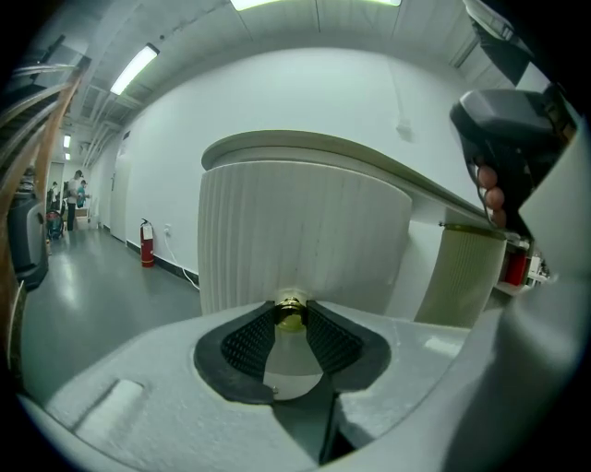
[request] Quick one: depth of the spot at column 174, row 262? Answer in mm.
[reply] 1046 mm
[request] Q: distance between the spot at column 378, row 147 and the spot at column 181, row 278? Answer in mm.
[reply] 1800 mm
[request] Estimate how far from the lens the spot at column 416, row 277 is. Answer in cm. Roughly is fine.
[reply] 69 cm
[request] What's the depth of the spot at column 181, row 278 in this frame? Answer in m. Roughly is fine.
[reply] 1.02 m
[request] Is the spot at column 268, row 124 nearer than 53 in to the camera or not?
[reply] yes
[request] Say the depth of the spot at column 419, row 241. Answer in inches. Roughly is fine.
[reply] 27 in
